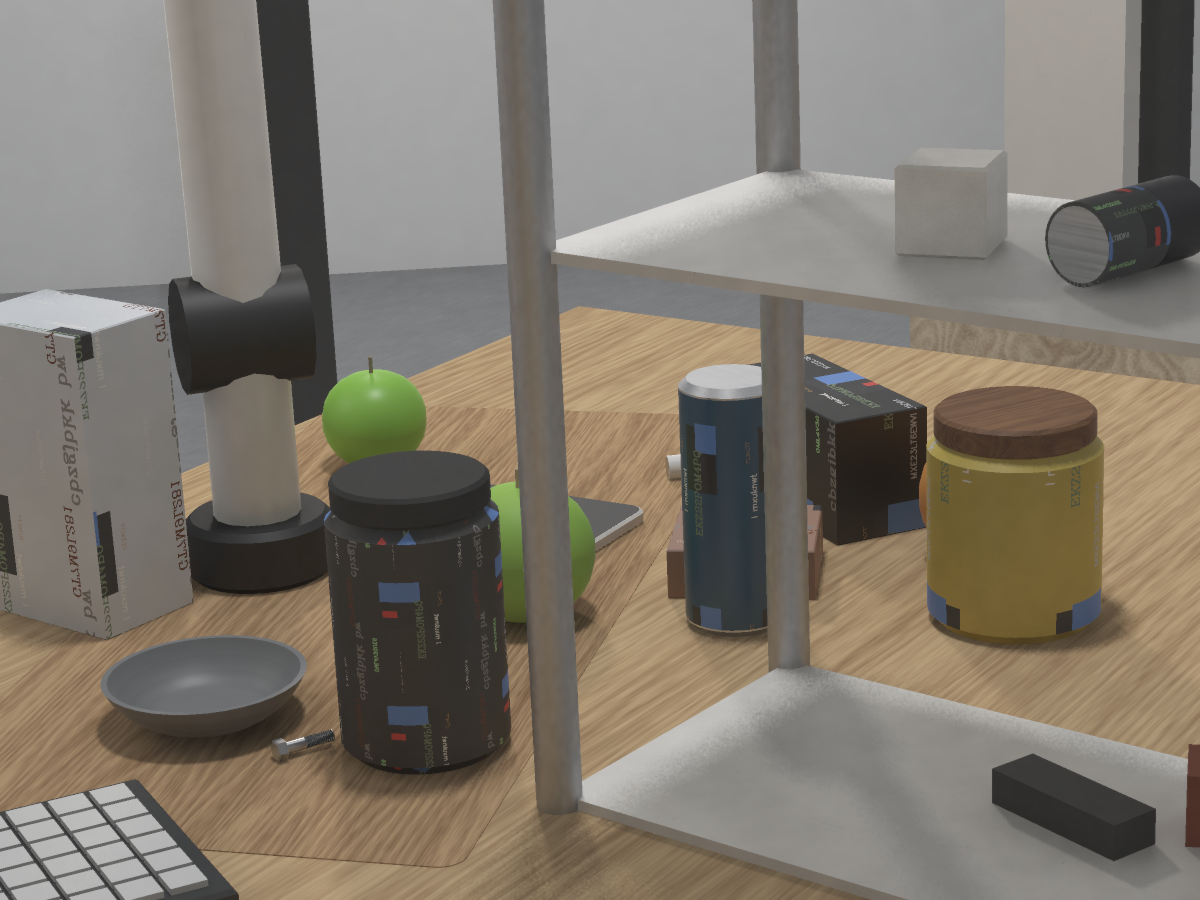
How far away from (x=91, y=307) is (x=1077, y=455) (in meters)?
0.522

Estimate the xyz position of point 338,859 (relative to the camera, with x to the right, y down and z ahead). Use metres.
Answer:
(-0.113, 0.177, 1.128)

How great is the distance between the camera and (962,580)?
1.324 meters

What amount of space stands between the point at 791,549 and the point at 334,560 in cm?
23.2

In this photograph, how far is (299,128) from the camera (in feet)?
10.700

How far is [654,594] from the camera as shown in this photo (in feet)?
4.649

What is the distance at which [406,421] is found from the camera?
1.620m

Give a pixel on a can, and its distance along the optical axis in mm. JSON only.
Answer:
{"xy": [723, 499], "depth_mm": 1327}

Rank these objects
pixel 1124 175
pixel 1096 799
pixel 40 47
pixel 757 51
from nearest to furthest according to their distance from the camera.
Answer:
1. pixel 1096 799
2. pixel 757 51
3. pixel 1124 175
4. pixel 40 47

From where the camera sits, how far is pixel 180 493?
141.1 centimetres

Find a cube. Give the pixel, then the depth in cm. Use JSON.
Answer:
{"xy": [951, 203], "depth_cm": 103.8}

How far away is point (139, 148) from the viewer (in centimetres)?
481.0

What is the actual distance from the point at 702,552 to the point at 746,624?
44mm

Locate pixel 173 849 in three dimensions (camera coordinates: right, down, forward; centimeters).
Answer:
(-18.1, 16.9, 110.6)

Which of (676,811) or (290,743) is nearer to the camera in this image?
(676,811)

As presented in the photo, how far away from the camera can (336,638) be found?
1.207m

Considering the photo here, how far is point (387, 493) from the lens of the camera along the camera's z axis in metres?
1.174

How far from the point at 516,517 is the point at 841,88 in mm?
3626

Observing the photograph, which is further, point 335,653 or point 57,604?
point 57,604
